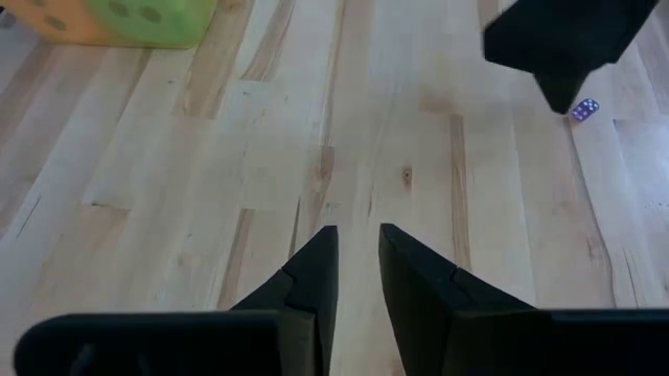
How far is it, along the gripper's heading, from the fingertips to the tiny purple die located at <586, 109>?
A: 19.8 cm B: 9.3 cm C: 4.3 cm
A
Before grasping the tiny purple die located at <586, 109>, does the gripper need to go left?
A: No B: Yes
A
